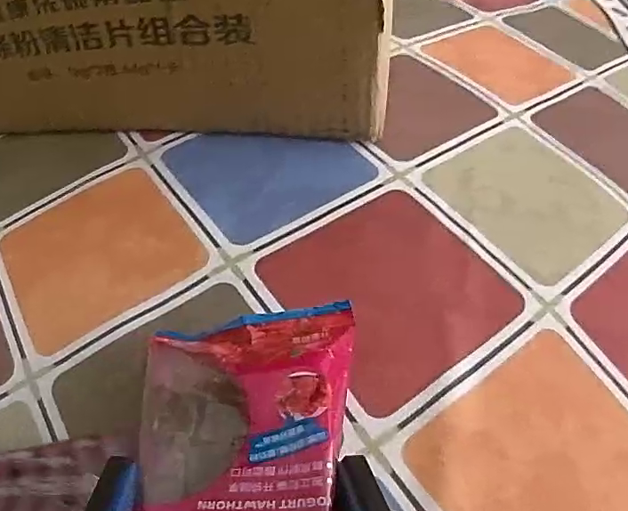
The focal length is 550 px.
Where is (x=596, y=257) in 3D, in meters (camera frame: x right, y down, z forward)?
(0.103, -0.002, 0.181)

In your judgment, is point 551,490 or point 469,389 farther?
point 469,389

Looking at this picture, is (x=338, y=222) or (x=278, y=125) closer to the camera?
(x=338, y=222)

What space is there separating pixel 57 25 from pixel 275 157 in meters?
0.10

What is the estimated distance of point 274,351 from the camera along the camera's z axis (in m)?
0.12

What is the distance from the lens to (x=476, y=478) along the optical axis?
13.1 cm

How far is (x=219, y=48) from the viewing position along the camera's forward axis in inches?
7.42

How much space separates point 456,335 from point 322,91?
0.328ft

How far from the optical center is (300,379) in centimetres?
11.7

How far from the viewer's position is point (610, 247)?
0.604ft

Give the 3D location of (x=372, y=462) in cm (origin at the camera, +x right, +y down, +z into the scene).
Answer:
(1.6, 5.3, 13.5)

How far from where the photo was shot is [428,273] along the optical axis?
0.18 meters

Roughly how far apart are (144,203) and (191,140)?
0.04m

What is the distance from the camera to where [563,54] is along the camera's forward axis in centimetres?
28.1

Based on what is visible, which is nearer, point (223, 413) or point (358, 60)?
point (223, 413)

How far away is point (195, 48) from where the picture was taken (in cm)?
18.9

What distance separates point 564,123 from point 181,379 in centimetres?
20.8
